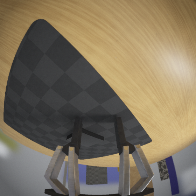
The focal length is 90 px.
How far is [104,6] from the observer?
4.8 cm

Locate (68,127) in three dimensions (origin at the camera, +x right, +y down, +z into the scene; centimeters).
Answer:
(-5.3, 5.3, 15.3)

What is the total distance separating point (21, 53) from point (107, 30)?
9.1cm

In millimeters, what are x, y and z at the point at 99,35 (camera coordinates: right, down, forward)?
(1, -53, 65)

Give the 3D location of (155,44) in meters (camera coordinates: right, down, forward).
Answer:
(0.055, -0.052, 0.066)

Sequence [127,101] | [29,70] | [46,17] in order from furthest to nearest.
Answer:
[127,101] > [29,70] > [46,17]

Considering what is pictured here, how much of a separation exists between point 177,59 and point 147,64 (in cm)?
4.4

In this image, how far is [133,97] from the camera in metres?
0.109

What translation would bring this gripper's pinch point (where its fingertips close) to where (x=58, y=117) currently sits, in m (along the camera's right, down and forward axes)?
(-0.063, -0.004, 0.002)

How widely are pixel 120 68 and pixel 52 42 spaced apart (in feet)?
0.229

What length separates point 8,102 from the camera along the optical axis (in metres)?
0.115

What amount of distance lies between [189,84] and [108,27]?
0.466 feet

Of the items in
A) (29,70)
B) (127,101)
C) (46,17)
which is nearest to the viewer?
(46,17)

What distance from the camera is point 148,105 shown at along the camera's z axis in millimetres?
120

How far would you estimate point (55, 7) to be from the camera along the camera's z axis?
0.146ft

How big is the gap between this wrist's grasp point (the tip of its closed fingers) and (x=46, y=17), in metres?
0.141

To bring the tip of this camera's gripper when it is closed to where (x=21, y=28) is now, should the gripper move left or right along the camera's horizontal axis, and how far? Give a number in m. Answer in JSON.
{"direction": "left", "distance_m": 0.077}

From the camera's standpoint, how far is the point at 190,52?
0.061 metres

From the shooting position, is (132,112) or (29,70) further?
(132,112)

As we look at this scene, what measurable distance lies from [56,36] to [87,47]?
3.0cm

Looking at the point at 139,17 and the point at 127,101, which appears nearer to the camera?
the point at 139,17

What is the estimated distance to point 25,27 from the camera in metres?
0.051

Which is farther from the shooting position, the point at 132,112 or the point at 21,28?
the point at 132,112

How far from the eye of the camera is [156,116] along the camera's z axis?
138 mm

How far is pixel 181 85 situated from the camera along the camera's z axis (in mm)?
95

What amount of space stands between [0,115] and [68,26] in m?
0.295
